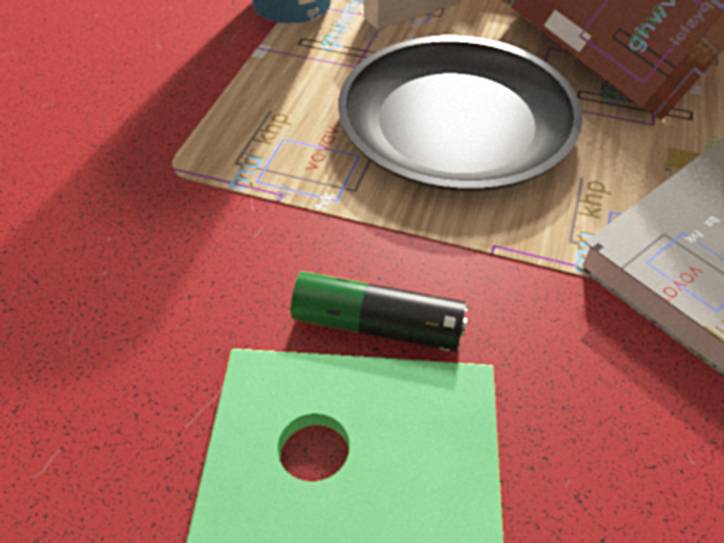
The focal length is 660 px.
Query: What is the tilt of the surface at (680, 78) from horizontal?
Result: Around 90°.
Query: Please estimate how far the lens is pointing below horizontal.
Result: Around 51°.
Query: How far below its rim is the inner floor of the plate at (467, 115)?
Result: Around 11 mm.
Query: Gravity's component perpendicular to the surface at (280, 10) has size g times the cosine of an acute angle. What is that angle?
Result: Around 78°.
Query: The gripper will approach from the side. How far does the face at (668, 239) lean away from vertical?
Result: Around 90°.
